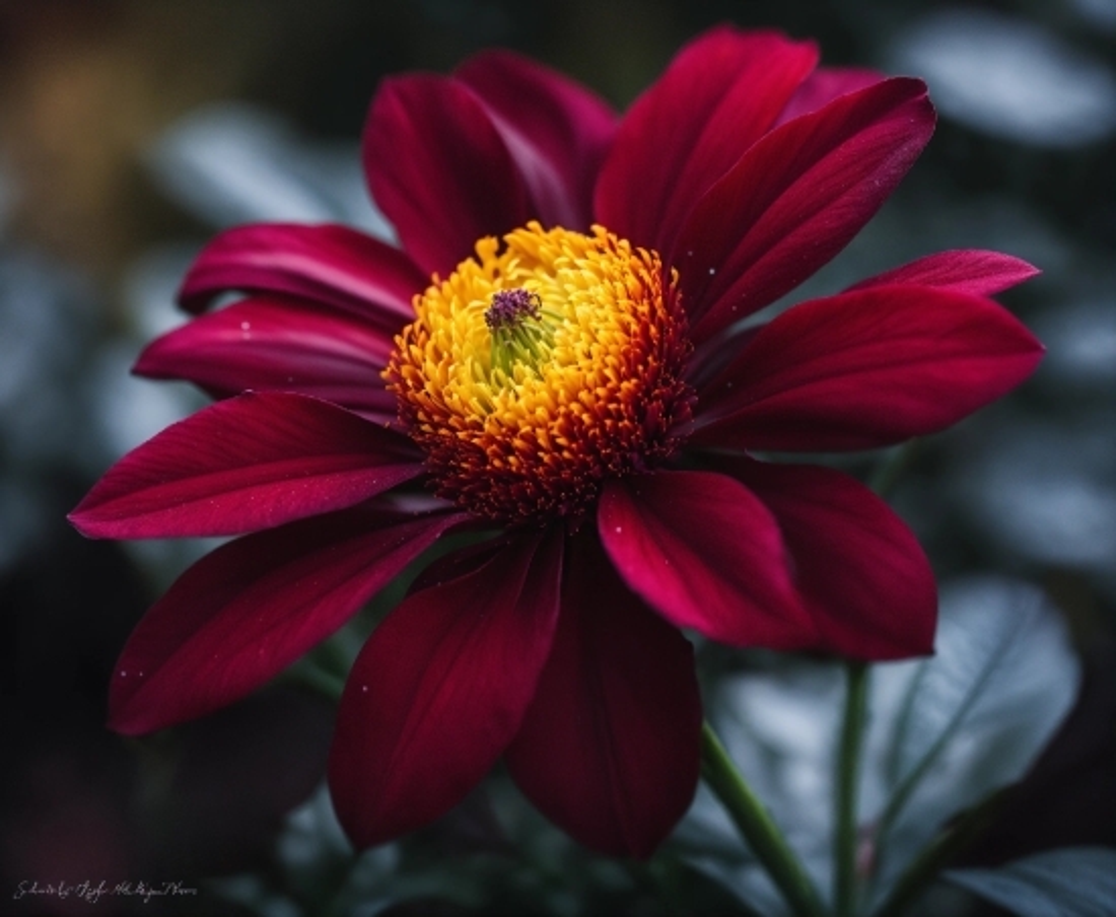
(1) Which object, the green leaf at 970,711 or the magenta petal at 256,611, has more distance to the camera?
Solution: green leaf
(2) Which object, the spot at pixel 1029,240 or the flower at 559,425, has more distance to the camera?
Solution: spot at pixel 1029,240
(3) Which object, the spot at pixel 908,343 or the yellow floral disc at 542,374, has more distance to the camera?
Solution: yellow floral disc at 542,374
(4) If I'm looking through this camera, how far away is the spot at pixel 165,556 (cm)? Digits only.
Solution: 17.8
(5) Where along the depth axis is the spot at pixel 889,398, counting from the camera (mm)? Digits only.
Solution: 126
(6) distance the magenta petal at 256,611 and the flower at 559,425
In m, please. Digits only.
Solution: 0.028
